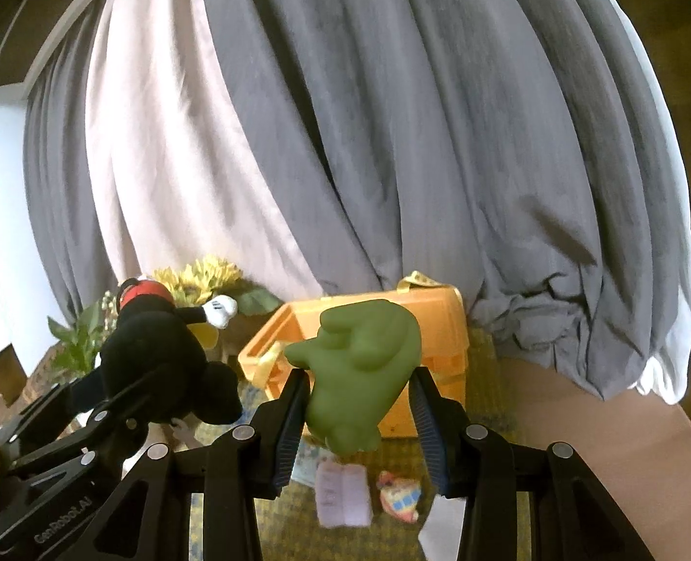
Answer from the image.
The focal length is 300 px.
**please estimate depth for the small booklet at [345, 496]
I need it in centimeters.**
24.4 cm

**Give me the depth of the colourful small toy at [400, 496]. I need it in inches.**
9.4 in

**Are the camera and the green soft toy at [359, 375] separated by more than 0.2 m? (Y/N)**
N

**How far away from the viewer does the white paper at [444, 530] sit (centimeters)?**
20.4 cm

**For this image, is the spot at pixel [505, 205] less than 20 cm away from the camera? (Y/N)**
N

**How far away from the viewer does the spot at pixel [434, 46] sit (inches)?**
13.4 in

